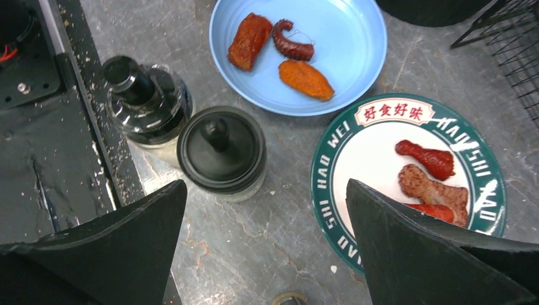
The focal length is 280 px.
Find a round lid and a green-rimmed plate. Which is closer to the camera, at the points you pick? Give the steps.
Round lid: at (221, 142), depth ≈ 16.3 cm
Green-rimmed plate: at (389, 119), depth ≈ 30.3 cm
Comparison: 16.3 < 30.3
Closer: round lid
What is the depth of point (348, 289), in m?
0.272
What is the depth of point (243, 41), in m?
0.302
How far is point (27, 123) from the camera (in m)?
0.296
